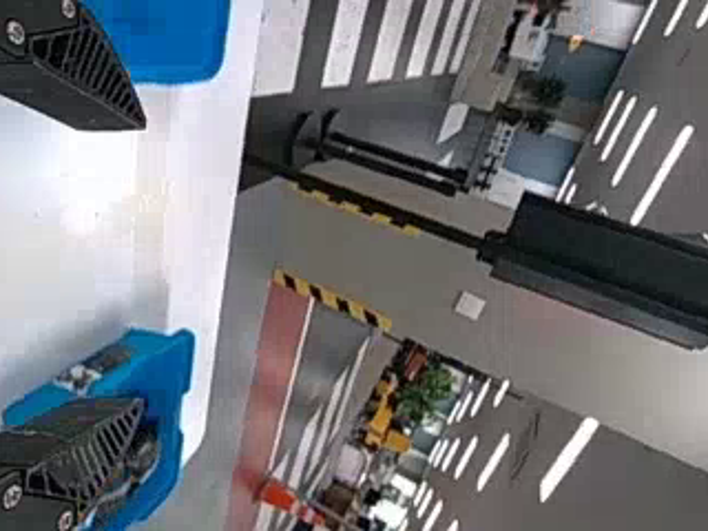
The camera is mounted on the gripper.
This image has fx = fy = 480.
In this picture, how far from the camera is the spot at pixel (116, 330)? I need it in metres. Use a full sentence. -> The spot at pixel (116, 330) appears at a camera distance of 0.57 m.
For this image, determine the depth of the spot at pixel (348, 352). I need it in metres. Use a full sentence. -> The spot at pixel (348, 352) is at a depth of 6.16 m.
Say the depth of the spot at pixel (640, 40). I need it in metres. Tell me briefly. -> The spot at pixel (640, 40) sits 9.68 m from the camera.
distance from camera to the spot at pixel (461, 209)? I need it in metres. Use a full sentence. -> From the viewpoint of this photo, the spot at pixel (461, 209) is 2.82 m away.
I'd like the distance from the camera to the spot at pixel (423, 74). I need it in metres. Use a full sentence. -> Relative to the camera, the spot at pixel (423, 74) sits at a depth of 4.59 m.
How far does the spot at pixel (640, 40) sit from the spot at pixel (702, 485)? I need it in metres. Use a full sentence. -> The direct distance between the spot at pixel (702, 485) and the spot at pixel (640, 40) works out to 9.60 m.
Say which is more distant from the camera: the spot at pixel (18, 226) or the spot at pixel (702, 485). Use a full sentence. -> Of the spot at pixel (18, 226) and the spot at pixel (702, 485), the more distant from the viewpoint is the spot at pixel (702, 485).
